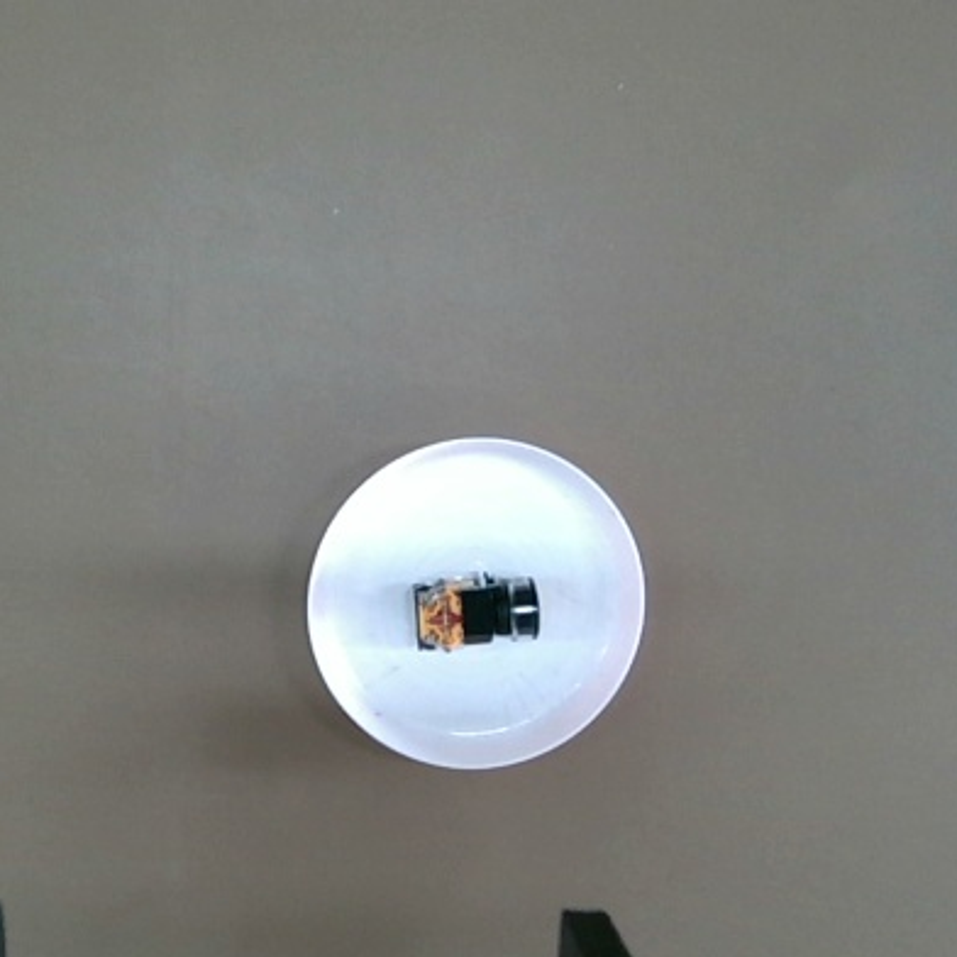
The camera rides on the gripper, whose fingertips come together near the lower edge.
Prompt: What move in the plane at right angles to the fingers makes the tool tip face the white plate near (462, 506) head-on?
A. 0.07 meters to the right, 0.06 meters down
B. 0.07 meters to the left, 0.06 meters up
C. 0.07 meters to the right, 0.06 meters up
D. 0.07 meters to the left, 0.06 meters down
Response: C. 0.07 meters to the right, 0.06 meters up

